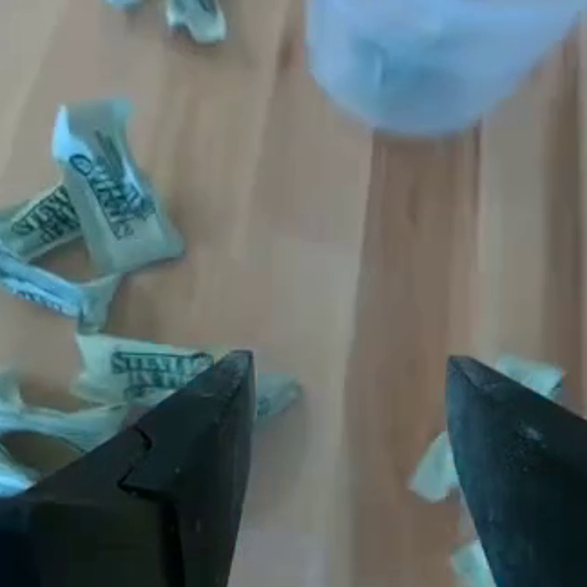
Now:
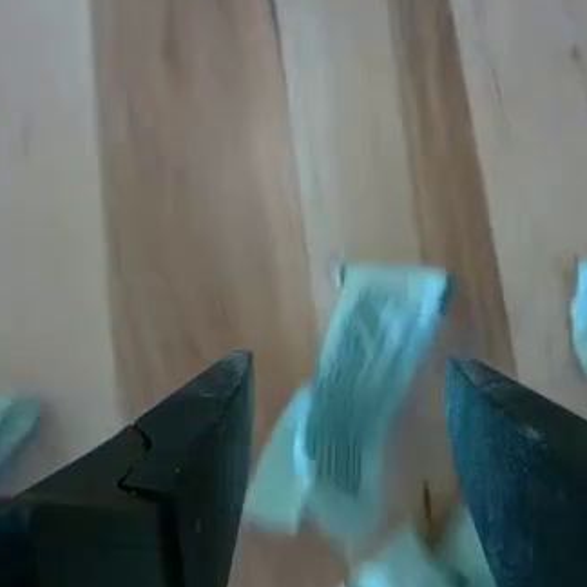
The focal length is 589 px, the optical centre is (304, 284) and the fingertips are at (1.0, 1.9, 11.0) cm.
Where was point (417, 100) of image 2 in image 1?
[556, 267]
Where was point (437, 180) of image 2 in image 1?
[562, 315]
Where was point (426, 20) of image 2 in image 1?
[569, 222]
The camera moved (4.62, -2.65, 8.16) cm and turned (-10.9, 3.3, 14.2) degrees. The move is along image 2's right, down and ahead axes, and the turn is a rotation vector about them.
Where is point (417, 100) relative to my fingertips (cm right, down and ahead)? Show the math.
Match in image 1: (556, 267)
Lens distortion: small
Without the rotation = (556, 267) rotated by (10.9, -3.3, -14.2) degrees = (499, 97)
Shift in x = 499 - 417 = 82 px
Pixels from centre = 499 - 304 = 195 px
Depth = (focal length × move right - pixels from centre × move ahead) / shift = (589 × 4.62 - 195 × 8.16) / 82 = (2721.18 - 1591.2) / 82 = 1129.98 / 82 = 13.8 cm
Right of the camera = (x - centre x) × depth / focal length = (417 - 304) × 13.8 / 589 = 2.6 cm
Down from the camera = (y - centre y) × depth / focal length = (100 - 284) × 13.8 / 589 = -4.3 cm
From the fingertips = (right, down, depth) - fingertips = (2.6, -4.3, 13.8) - (1.0, 1.9, 11.0) = (1.6, -6.2, 2.8) cm
Would the fingertips close on that exact spot? no
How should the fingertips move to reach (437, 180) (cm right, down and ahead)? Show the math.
Match in image 1: (562, 315)
Lens distortion: small
Without the rotation = (562, 315) rotated by (10.9, -3.3, -14.2) degrees = (513, 144)
Shift in x = 513 - 437 = 76 px
Pixels from centre = 513 - 304 = 209 px
Depth = (focal length × move right - pixels from centre × move ahead) / shift = (589 × 4.62 - 209 × 8.16) / 76 = (2721.18 - 1705.44) / 76 = 1015.74 / 76 = 13.4 cm
Right of the camera = (x - centre x) × depth / focal length = (437 - 304) × 13.4 / 589 = 3.0 cm
Down from the camera = (y - centre y) × depth / focal length = (180 - 284) × 13.4 / 589 = -2.4 cm
From the fingertips = (right, down, depth) - fingertips = (3.0, -2.4, 13.4) - (1.0, 1.9, 11.0) = (2.0, -4.3, 2.4) cm
Would the fingertips close on that exact spot? no
